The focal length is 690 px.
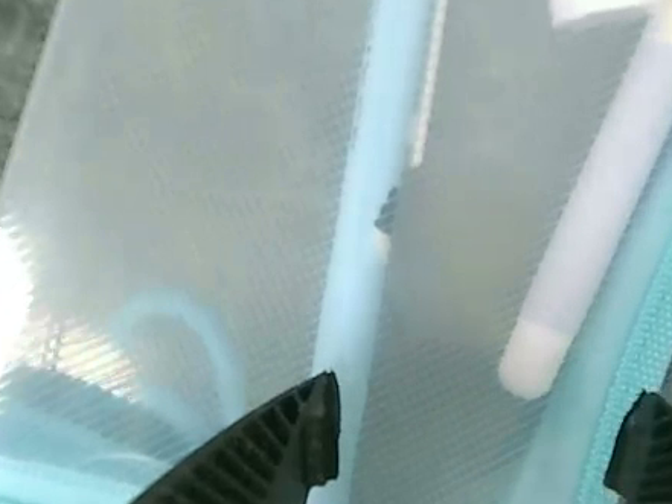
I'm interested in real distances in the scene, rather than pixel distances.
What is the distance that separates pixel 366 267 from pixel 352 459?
42 mm

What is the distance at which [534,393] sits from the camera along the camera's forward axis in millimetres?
146

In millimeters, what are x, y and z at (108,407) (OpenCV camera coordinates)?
(-47, 32, 146)

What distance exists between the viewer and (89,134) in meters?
0.14

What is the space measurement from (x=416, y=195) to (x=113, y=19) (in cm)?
6.7

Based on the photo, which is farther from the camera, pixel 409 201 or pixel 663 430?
pixel 409 201

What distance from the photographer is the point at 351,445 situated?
14.7cm

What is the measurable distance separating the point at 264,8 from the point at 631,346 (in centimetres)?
10.1

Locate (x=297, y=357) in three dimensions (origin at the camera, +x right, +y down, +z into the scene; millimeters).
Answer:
(-8, 22, 144)

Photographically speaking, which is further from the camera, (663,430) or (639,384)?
(639,384)

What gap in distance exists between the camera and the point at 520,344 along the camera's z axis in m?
0.14

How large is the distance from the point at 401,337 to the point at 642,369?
5.1cm

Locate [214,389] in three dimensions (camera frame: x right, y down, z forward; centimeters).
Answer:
(-2.6, 2.9, 14.5)

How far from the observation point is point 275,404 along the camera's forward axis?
0.12 metres

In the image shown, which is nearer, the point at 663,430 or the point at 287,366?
the point at 663,430

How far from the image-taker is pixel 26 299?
143 mm

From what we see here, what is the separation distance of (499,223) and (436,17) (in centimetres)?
4.2

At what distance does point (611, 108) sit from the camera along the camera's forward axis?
138mm

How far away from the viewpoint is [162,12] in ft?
0.45

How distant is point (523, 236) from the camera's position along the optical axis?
0.14 metres

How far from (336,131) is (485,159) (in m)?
0.03
